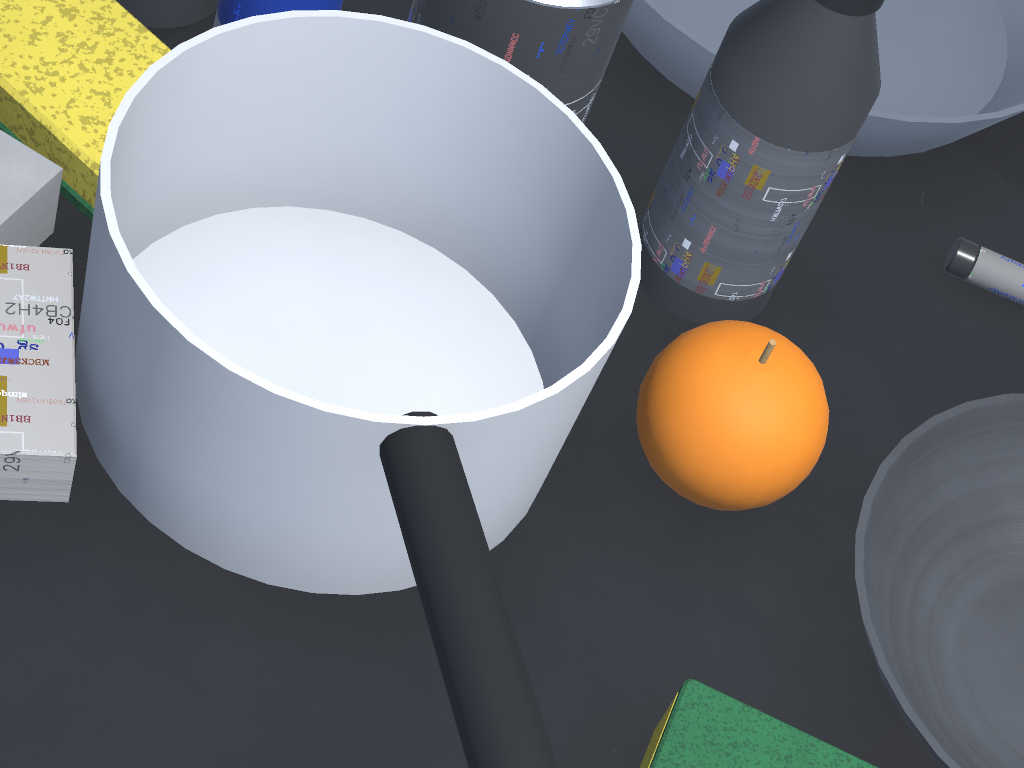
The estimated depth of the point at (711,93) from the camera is 759 mm.
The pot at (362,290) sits 781 mm from the camera.
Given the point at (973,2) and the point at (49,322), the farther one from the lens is the point at (973,2).
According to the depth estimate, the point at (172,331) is 634 mm from the camera.
